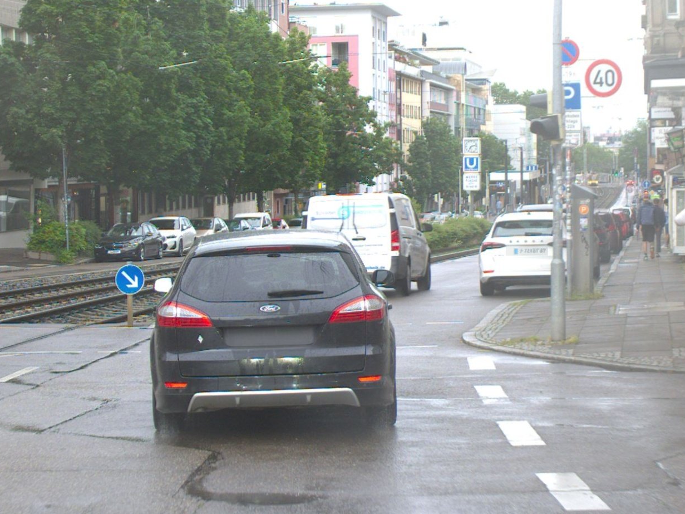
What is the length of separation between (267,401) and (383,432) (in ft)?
4.33

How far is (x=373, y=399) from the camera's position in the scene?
42.7 feet

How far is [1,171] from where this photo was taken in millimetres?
75090

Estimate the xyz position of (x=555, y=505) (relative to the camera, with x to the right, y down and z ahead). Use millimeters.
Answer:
(1179, 1368, 10604)

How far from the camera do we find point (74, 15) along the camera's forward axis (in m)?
69.0

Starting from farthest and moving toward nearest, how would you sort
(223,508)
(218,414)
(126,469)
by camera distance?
(218,414)
(126,469)
(223,508)

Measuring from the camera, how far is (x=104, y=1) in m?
69.8

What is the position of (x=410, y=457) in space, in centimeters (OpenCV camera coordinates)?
(46, 135, 1300)

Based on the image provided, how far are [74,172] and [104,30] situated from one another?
5287 mm

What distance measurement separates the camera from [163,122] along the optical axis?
77.3 meters

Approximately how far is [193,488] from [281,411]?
170 cm

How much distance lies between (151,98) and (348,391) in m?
59.6

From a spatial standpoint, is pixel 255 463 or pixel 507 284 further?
pixel 507 284

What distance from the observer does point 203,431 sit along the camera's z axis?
13.6 m

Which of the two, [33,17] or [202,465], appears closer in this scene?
[202,465]

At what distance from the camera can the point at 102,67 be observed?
2740 inches

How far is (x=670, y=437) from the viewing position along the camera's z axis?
1370 centimetres

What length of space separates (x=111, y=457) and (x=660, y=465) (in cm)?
361

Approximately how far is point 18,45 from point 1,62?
18.3 ft

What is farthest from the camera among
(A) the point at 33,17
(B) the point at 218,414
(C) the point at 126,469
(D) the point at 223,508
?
(A) the point at 33,17

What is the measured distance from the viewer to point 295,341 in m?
13.0

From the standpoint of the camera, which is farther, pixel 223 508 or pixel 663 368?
pixel 663 368

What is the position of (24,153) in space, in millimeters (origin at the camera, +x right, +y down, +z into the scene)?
(-11739, -3789, 70048)
